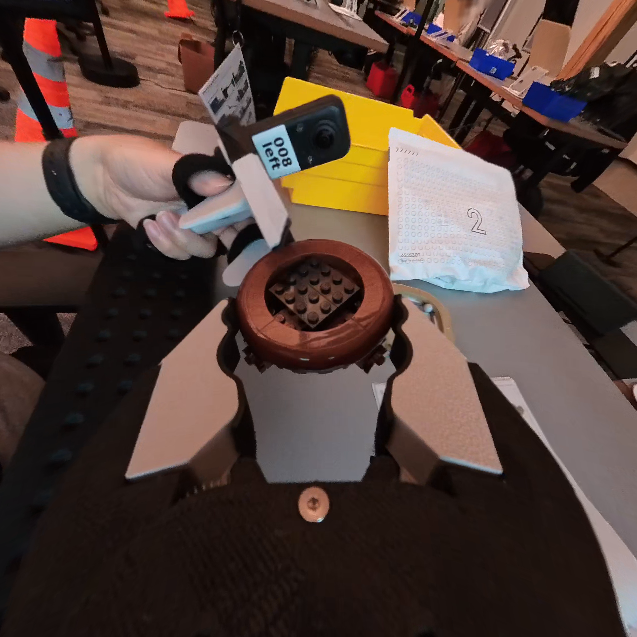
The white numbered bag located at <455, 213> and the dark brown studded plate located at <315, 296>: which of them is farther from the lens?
The white numbered bag is deeper.
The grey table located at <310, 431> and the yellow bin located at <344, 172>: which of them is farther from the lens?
The yellow bin is deeper.
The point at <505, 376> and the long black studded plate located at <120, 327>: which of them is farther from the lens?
The point at <505, 376> is deeper.
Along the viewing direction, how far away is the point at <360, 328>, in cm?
11.7 cm.
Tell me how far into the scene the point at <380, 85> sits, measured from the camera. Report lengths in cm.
Maybe 360.5 cm.
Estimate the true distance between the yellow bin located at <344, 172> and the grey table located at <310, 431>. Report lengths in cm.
I get 33.9 cm.
